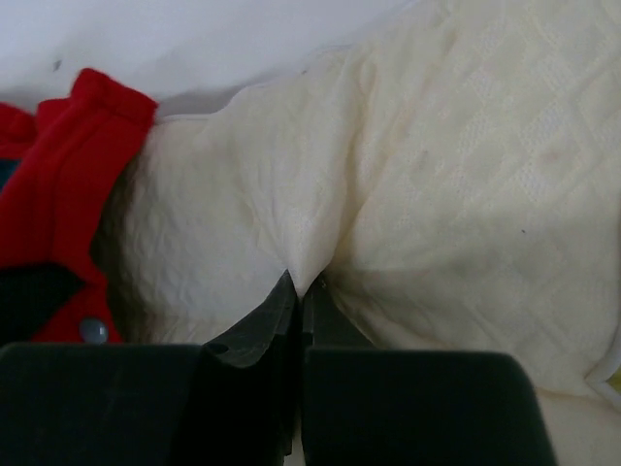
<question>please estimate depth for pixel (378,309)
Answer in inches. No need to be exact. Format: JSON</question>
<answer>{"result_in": 6}</answer>
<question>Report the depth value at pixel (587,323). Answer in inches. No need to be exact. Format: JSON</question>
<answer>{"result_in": 5}</answer>
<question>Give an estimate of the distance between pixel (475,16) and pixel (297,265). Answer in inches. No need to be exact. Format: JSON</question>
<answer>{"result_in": 5}</answer>
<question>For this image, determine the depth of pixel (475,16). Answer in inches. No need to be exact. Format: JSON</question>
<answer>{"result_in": 6}</answer>
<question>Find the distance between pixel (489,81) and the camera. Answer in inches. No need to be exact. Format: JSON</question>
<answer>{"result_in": 5}</answer>
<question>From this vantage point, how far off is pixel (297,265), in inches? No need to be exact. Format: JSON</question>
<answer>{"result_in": 5}</answer>
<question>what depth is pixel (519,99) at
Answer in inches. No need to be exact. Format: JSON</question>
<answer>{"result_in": 5}</answer>
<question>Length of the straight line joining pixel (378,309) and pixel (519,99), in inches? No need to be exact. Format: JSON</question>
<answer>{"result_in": 3}</answer>
